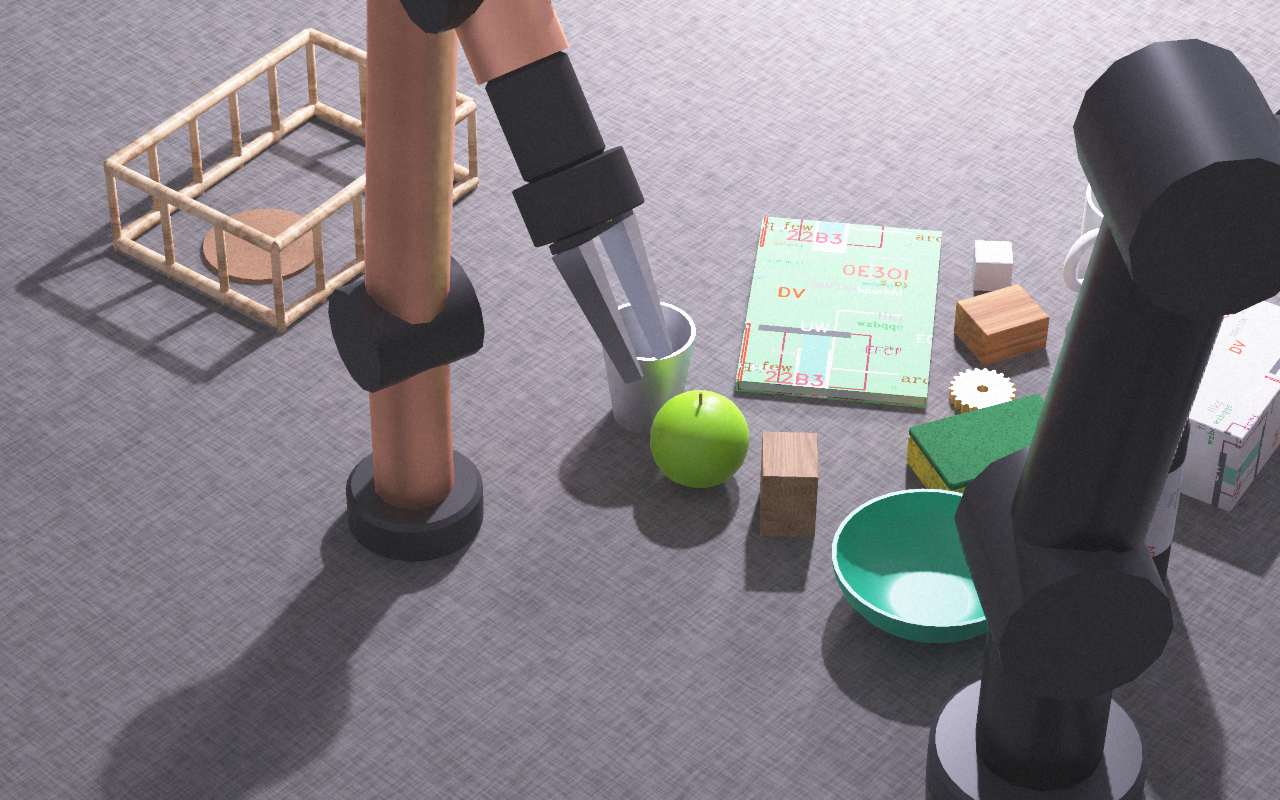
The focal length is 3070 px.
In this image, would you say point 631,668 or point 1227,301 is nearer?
point 1227,301

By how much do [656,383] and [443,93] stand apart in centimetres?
38.7

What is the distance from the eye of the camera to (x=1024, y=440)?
221.8 centimetres

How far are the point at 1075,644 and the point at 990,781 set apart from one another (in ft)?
0.503

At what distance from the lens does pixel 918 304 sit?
2.377m

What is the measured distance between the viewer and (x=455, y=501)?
2158mm

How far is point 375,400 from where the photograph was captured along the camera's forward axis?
2.103 m

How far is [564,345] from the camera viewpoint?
92.52 inches

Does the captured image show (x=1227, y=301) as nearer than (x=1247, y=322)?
Yes

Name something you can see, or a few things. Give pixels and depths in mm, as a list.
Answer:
- block (1001,324): 2327 mm
- book (841,312): 2368 mm

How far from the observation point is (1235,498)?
86.97 inches

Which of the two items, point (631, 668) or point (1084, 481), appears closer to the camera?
point (1084, 481)

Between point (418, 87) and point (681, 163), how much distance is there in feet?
2.163

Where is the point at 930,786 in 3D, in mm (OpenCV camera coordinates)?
(188, 250, 1987)

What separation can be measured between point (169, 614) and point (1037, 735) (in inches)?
24.00

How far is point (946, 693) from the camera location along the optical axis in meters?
2.066

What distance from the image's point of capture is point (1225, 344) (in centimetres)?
224.7

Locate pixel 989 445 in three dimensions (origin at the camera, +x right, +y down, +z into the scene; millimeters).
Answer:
(252, 33, 2214)
